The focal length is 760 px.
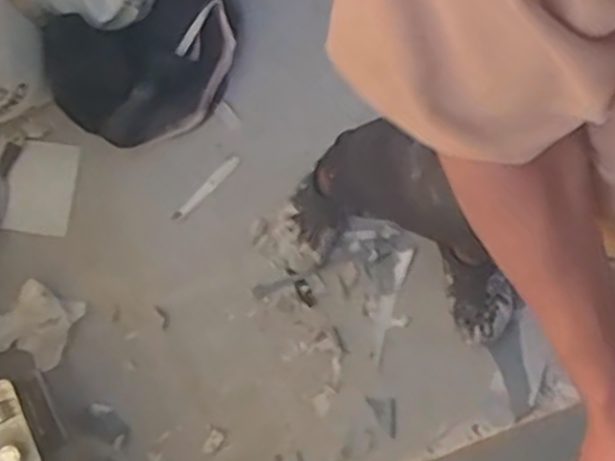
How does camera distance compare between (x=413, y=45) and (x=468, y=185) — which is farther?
(x=468, y=185)

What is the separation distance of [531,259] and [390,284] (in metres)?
0.915

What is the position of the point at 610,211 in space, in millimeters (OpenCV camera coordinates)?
(213, -15, 574)

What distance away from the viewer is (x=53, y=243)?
55.71 inches

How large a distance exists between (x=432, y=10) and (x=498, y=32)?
0.034 meters

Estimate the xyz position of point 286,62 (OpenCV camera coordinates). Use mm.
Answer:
(-42, -321, 1431)

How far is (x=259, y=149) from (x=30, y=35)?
474 mm

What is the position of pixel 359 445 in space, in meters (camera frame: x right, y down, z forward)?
(0.090, 0.387, 1.417)

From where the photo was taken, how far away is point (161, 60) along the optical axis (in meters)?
1.351

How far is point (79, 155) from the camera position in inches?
54.44

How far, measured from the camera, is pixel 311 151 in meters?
1.450

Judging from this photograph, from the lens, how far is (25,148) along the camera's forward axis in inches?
54.48

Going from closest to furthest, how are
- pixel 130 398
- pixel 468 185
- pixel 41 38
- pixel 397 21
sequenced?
pixel 397 21 → pixel 468 185 → pixel 41 38 → pixel 130 398

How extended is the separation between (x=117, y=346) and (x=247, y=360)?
0.804ft

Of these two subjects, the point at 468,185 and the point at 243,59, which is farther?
the point at 243,59

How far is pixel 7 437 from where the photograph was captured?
3.734 ft

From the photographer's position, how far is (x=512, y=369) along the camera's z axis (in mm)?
1456

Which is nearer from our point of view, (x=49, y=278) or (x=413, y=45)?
(x=413, y=45)

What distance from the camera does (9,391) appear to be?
1160mm

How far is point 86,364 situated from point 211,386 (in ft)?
0.778

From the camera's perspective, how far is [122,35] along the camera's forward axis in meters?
1.345

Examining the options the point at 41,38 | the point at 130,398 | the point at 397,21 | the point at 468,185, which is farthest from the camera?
the point at 130,398

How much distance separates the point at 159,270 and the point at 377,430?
1.627 feet
